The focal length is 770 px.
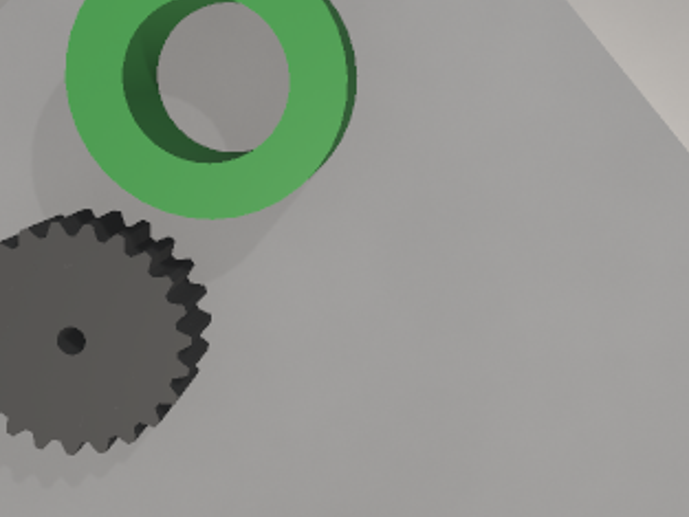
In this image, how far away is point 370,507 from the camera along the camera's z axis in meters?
0.19

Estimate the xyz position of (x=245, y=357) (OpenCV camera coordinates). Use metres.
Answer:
(-0.022, 0.022, 0.180)

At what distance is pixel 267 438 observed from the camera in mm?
185

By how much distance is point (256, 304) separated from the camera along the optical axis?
177mm

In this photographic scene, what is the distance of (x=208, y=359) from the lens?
181 mm

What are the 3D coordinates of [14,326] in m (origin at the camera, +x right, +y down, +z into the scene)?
(-0.067, 0.013, 0.168)

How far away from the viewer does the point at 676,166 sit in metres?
0.16

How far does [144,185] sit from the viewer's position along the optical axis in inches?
6.03

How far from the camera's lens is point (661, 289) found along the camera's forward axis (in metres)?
0.17

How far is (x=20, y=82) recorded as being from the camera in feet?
0.56

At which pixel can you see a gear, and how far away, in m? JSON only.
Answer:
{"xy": [93, 298], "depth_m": 0.165}
